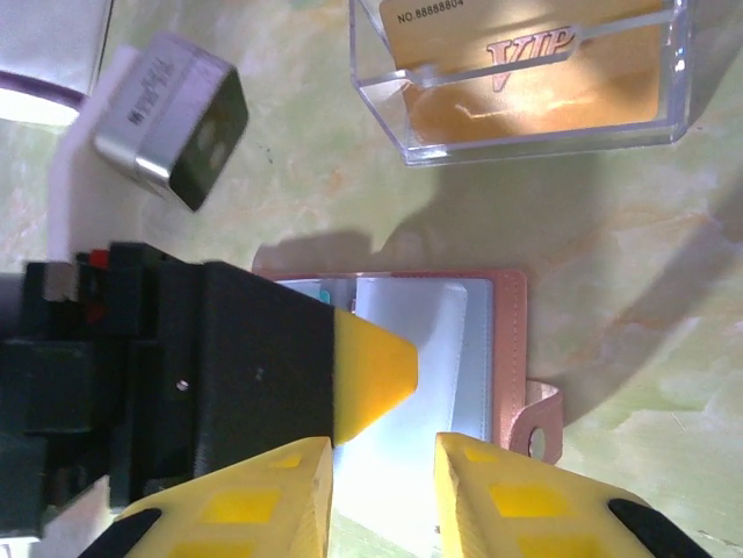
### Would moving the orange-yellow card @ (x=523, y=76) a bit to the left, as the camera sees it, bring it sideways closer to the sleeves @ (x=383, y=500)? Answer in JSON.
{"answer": "yes"}

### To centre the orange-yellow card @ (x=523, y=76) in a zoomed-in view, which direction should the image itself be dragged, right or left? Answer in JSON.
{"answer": "left"}

